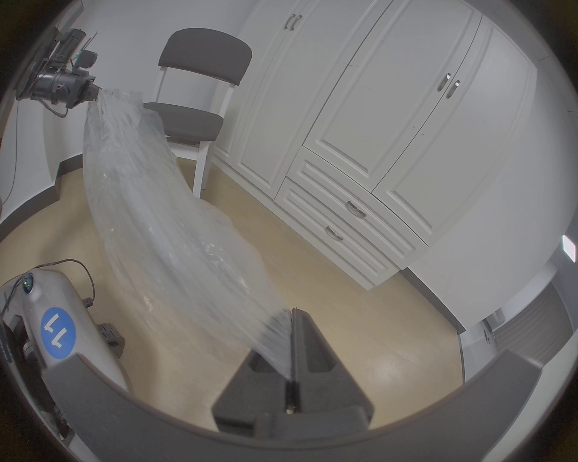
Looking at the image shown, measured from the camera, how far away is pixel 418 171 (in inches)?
19.93

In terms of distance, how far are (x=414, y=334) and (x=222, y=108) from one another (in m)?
1.732

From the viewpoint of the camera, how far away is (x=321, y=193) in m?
0.759

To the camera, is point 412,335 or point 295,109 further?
point 412,335

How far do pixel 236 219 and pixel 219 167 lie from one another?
53.6 centimetres

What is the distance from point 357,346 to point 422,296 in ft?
3.784

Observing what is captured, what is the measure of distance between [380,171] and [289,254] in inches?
23.05

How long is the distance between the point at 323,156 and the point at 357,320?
81.8 cm

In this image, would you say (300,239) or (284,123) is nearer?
(284,123)

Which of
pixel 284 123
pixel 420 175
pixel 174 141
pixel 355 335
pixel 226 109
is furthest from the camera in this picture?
pixel 226 109

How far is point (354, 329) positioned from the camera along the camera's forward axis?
63.9cm

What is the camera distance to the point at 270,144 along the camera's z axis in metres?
0.787

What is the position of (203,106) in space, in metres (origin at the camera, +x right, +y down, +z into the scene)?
(-0.706, -1.020, 0.957)

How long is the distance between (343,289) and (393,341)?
0.444 m

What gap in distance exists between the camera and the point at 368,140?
562 mm

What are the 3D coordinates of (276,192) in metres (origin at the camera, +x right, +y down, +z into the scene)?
(-0.078, -0.229, 0.904)

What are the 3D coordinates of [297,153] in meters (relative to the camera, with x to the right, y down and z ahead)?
(0.042, -0.390, 0.733)

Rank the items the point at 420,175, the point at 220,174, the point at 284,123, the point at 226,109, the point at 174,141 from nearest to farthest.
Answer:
the point at 174,141 < the point at 420,175 < the point at 284,123 < the point at 226,109 < the point at 220,174

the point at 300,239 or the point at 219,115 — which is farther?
the point at 300,239

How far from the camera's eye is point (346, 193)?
697mm

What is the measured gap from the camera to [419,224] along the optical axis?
58.0cm

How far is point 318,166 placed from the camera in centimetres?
70.8

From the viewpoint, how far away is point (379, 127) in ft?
1.695
